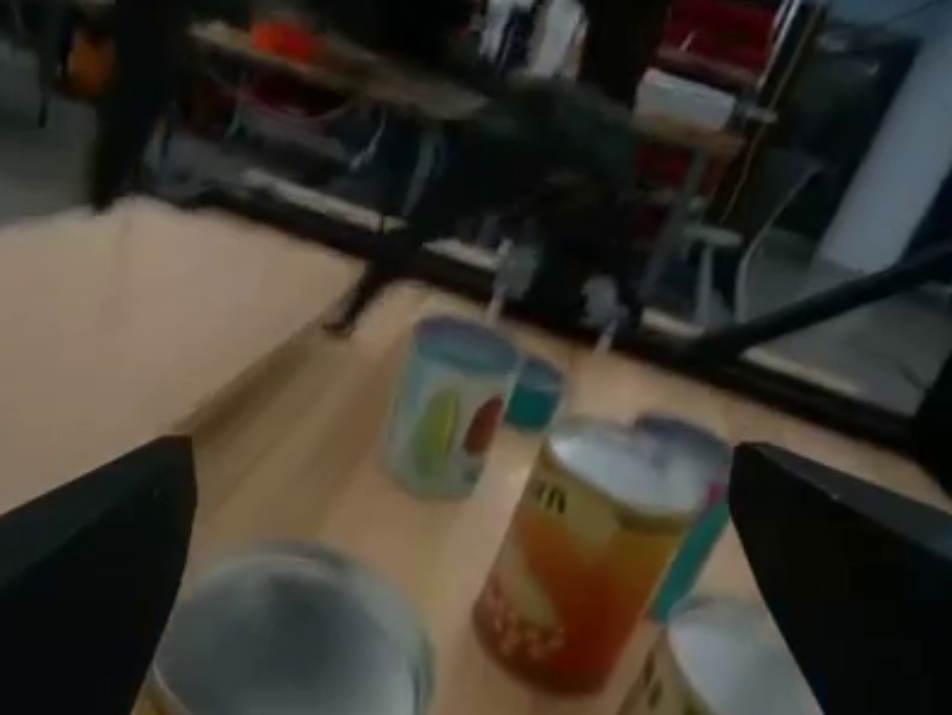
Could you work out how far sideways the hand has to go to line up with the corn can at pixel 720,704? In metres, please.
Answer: Right: 0.072 m.
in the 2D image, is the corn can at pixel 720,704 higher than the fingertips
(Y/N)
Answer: N.
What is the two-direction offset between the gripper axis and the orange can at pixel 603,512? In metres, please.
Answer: Right: 0.061 m and down: 0.098 m.
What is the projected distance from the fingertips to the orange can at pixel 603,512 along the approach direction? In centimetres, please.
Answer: 15.1 cm.
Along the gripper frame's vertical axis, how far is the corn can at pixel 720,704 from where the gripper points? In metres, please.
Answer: Down: 0.102 m.
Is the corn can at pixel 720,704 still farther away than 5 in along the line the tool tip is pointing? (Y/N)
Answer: N.
